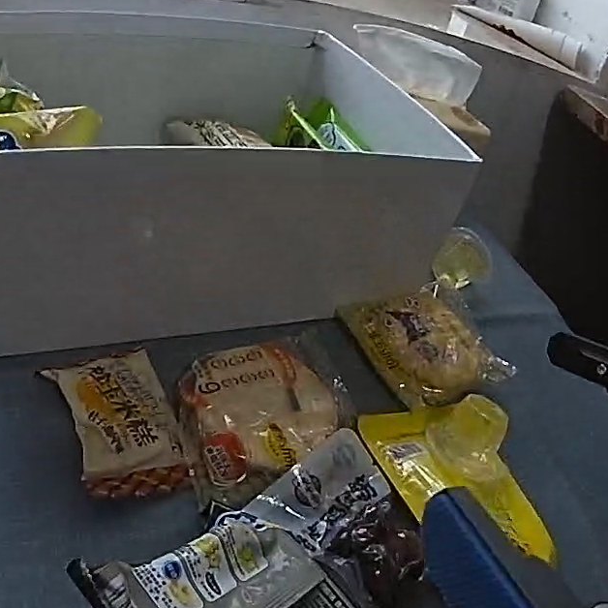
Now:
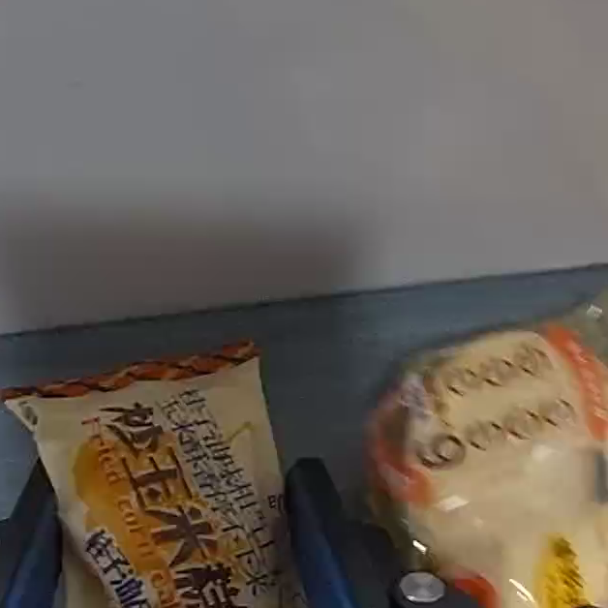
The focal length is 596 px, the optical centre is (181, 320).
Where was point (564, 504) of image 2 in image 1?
[273, 410]
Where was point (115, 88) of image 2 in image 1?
[83, 245]
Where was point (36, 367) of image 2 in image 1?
[25, 369]
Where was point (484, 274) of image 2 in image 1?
[236, 326]
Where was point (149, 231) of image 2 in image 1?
[84, 302]
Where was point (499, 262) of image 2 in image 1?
[242, 319]
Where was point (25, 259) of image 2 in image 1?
[30, 313]
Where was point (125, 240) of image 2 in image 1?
[73, 306]
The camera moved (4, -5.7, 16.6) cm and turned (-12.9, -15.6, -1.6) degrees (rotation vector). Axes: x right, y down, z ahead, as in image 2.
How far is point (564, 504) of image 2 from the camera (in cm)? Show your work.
In image 1: (273, 410)
Lens distortion: too large to triangulate
Estimated depth ≈ 10.5 cm
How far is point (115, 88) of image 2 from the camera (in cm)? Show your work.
In image 1: (83, 245)
Lens distortion: too large to triangulate
Estimated depth ≈ 9.0 cm
